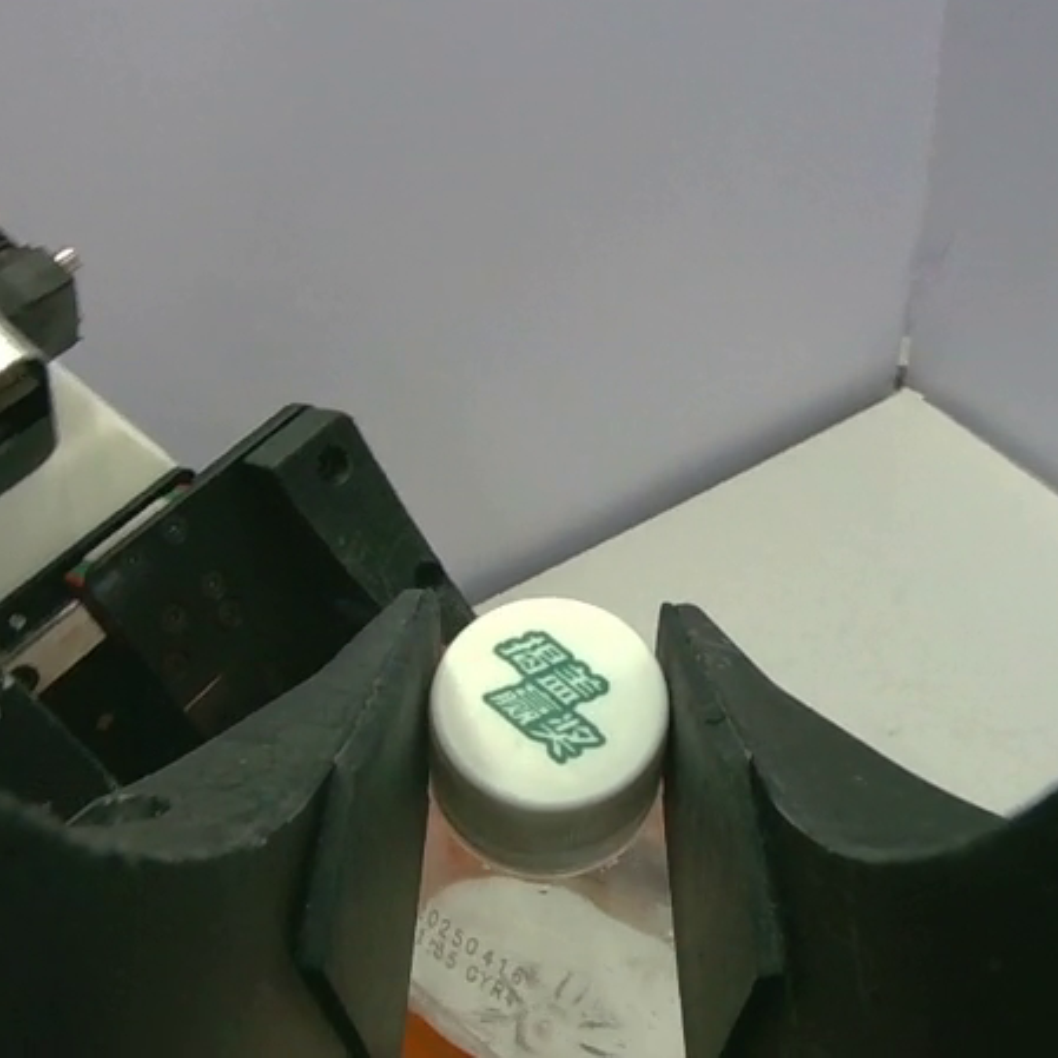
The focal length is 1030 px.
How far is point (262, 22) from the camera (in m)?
0.530
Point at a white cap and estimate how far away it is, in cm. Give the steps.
Location: (550, 705)
Edges: (549, 599), (549, 875)
Size in pixels = 875 - 599 = 276 px
Real size ≈ 3.3 cm
Distance from the camera = focal length · real size / size in pixels = 1030 · 3.3 / 276 = 12.3 cm
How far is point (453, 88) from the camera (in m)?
0.602
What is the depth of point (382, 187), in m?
0.617
